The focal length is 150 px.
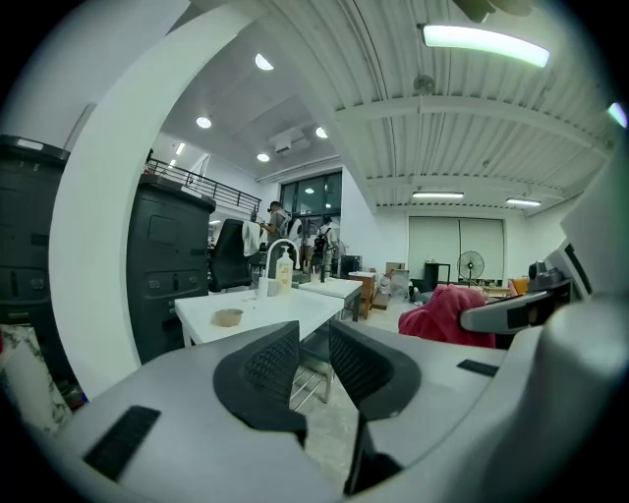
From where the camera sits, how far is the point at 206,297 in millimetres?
593

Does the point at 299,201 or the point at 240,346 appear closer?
the point at 240,346

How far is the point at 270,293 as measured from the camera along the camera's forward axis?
83.8cm

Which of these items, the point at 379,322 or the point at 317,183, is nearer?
the point at 379,322

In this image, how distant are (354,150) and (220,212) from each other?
5130 mm

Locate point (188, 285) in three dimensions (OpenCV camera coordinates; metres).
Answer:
(-0.683, 0.189, 0.657)

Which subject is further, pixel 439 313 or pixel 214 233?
pixel 214 233

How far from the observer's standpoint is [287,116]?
12.473 ft

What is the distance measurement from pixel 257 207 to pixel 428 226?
7.261 metres

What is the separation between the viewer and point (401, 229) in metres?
4.565

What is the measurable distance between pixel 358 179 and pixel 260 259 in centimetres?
297.4

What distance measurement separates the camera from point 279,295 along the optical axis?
86.8 cm

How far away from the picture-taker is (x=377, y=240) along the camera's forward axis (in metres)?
4.829

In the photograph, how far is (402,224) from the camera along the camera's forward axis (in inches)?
179.87

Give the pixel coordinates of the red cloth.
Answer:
(447, 310)

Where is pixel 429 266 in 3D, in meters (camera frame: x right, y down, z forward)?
(3.629, 0.496, 3.919)

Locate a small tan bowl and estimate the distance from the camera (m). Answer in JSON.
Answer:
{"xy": [227, 317], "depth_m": 0.427}

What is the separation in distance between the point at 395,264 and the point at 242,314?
4.976 meters

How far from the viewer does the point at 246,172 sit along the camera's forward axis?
622.7 centimetres
